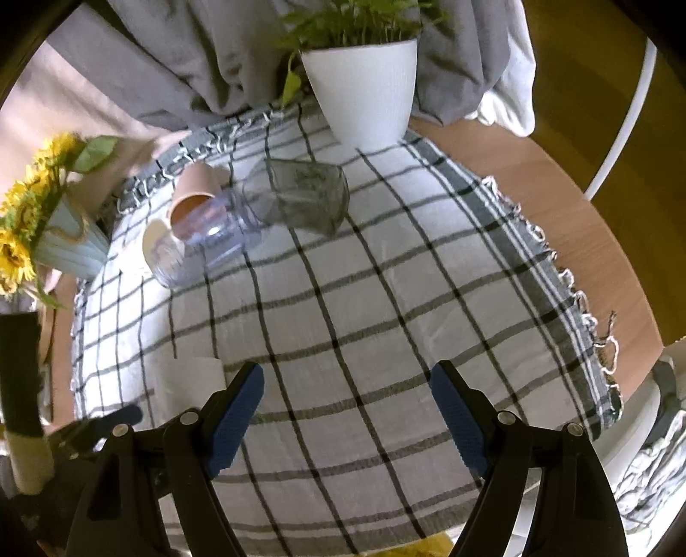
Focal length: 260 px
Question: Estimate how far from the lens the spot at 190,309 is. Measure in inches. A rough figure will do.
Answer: 10 in.

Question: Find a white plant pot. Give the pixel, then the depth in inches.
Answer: 365,90, 9 in

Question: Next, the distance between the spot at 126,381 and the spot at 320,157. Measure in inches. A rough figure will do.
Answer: 16 in.

